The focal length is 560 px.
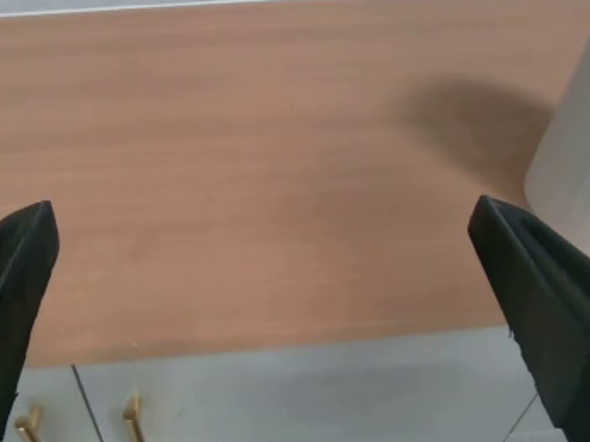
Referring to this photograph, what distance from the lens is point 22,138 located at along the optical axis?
53.3cm

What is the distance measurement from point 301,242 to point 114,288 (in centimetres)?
15.4

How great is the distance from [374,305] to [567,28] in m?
0.605

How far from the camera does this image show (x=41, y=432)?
0.412 meters

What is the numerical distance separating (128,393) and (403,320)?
0.677ft

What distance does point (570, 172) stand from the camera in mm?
449

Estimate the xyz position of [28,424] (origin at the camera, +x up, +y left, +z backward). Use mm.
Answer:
(-152, 200, -386)

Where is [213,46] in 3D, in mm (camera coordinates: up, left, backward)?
(227, 108, -716)

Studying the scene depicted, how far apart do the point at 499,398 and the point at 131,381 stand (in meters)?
0.335

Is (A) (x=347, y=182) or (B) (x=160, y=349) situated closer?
(B) (x=160, y=349)

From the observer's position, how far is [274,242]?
452 millimetres

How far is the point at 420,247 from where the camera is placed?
18.22 inches

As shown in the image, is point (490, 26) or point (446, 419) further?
point (490, 26)

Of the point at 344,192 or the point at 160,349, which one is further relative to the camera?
the point at 344,192

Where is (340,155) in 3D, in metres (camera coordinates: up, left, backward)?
(0.064, -0.042, -0.551)

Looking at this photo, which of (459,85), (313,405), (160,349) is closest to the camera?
(160,349)

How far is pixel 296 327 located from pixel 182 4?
592 millimetres

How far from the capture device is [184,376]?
1.257ft

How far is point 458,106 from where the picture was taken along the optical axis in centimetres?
64.2

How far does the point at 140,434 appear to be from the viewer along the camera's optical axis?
42.5 cm

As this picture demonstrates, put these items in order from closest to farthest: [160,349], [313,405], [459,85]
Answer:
[160,349], [313,405], [459,85]

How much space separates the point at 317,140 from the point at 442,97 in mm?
177

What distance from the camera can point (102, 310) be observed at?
38.3 centimetres
